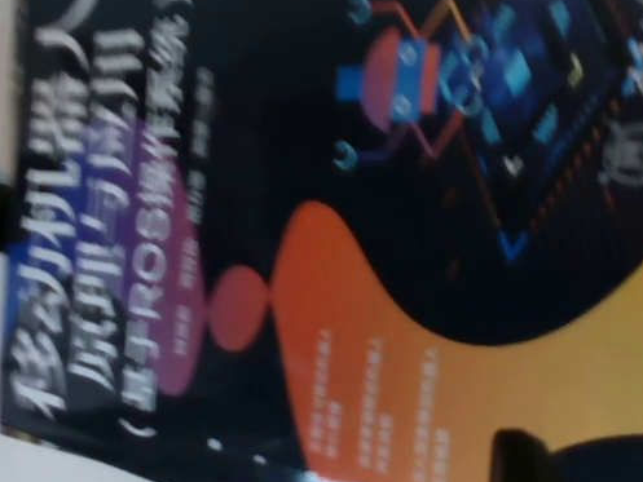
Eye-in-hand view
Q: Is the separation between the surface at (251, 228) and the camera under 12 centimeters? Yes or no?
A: no
